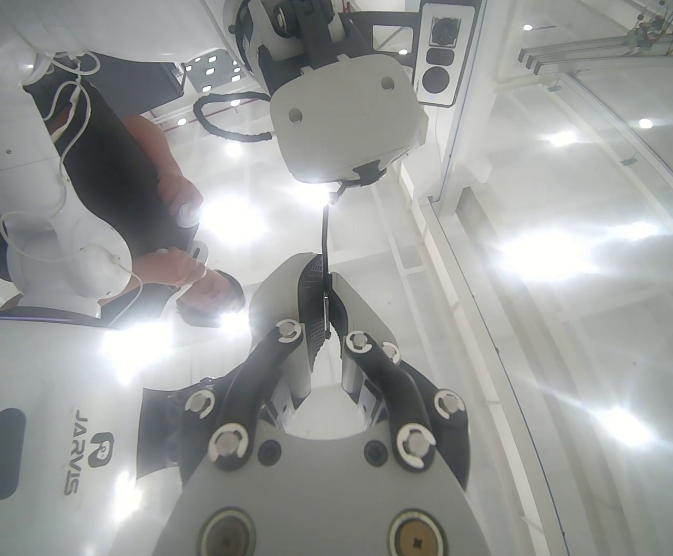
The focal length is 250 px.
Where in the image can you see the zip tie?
(325, 231)

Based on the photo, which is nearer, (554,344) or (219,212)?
(554,344)

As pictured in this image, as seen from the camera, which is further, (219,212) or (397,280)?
(219,212)

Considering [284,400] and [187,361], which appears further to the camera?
[187,361]

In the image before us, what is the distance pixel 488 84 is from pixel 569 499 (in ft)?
19.713

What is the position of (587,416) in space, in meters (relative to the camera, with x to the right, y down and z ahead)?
(3.667, 1.954, 3.216)

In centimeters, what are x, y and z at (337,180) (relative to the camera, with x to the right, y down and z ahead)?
(0.4, -4.0, 10.4)

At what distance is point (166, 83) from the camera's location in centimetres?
152.1

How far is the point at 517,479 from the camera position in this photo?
3.324 meters

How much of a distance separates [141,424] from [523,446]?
15.834 ft

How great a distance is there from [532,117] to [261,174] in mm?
5832

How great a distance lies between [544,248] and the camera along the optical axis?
12.635 feet

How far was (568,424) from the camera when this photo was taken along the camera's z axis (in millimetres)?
3404

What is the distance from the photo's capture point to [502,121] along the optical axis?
4.404 m

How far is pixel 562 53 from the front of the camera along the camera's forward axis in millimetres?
3052

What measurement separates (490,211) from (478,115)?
166.5 centimetres

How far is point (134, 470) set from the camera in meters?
0.291

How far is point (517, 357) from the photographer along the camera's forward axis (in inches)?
157.43
